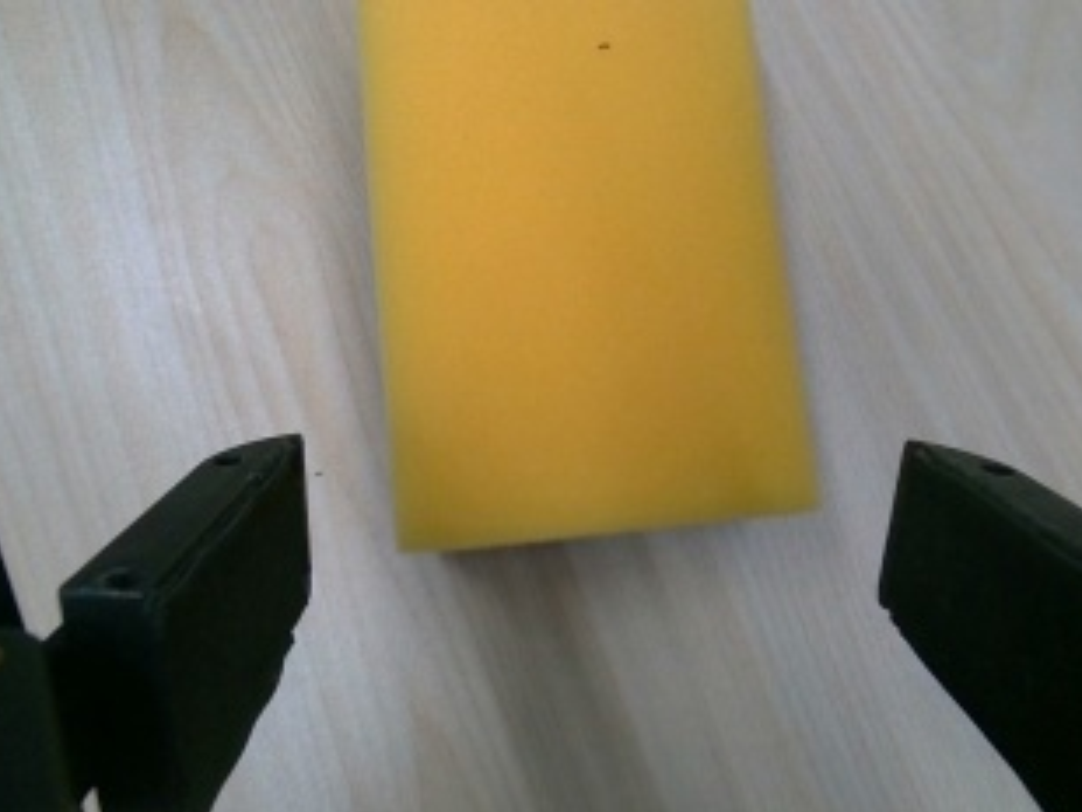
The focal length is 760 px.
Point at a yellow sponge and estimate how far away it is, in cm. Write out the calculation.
Location: (597, 404)
Edges: (380, 277), (777, 244)
Apparent size = sqrt((777 - 380)**2 + (277 - 244)**2) = 398 px
True size ~ 6.8 cm
Depth = focal length * true size / apparent size = 760 * 6.8 / 398 = 13.0 cm
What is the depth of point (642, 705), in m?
0.15
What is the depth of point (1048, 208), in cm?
16.4
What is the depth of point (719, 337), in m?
0.13
